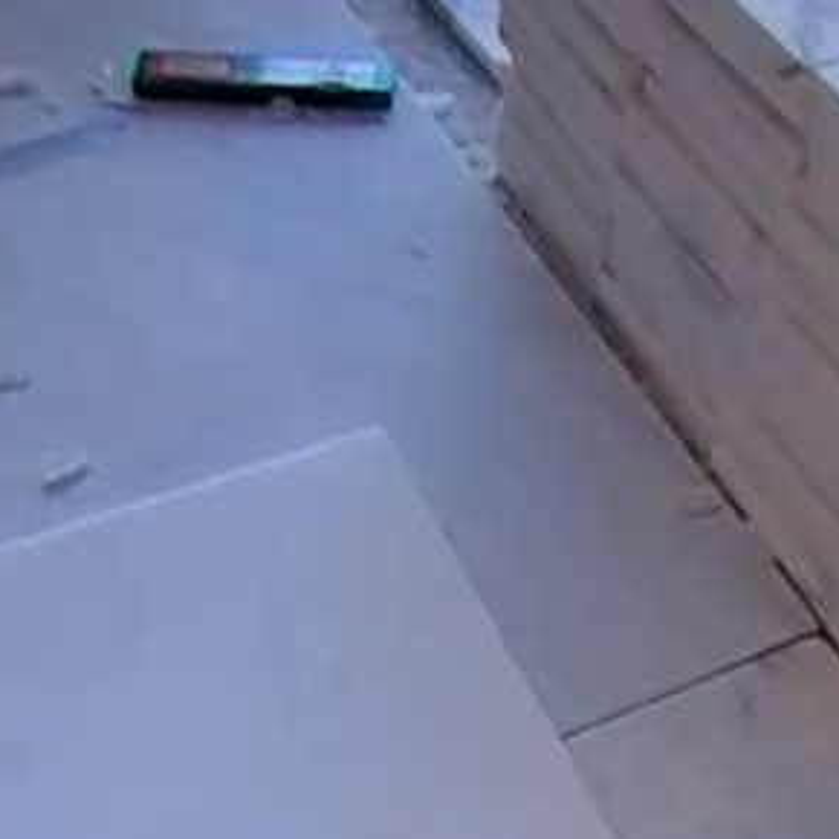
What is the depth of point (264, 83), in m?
0.726
